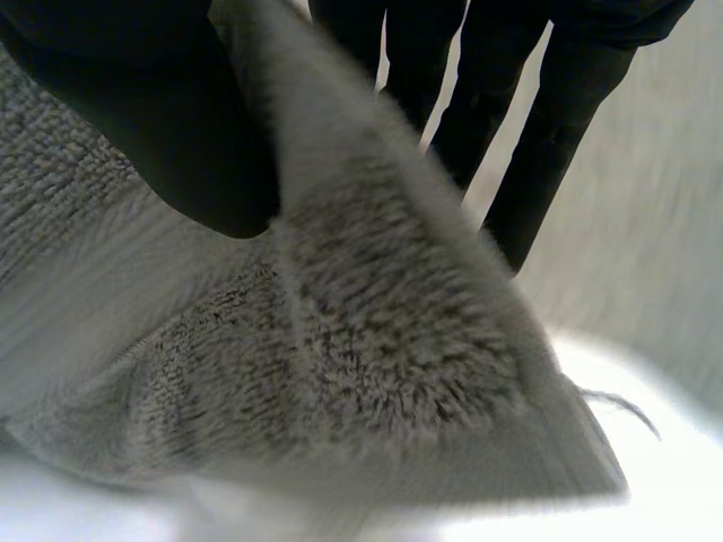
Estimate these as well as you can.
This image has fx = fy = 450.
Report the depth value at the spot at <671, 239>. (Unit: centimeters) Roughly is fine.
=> Approximately 56 centimetres
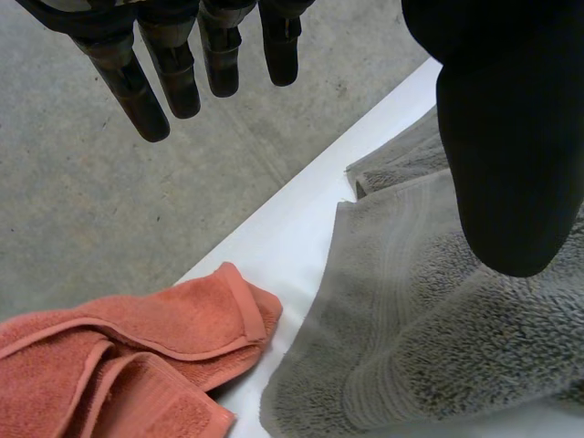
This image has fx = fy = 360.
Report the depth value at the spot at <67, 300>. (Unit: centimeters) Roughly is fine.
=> Approximately 55 centimetres
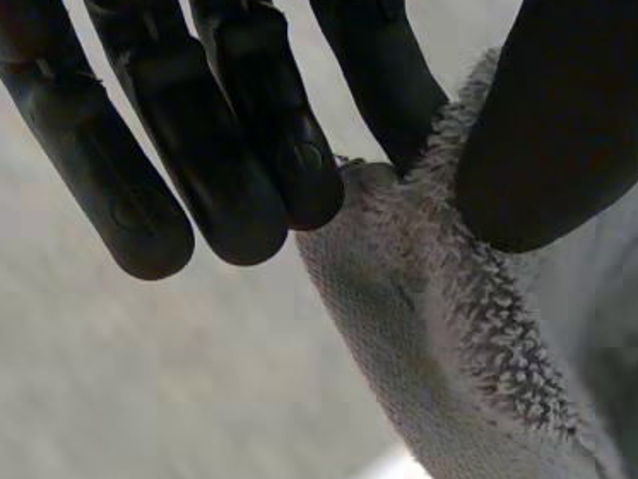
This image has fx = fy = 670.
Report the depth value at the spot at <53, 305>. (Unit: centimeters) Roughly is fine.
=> Approximately 49 centimetres
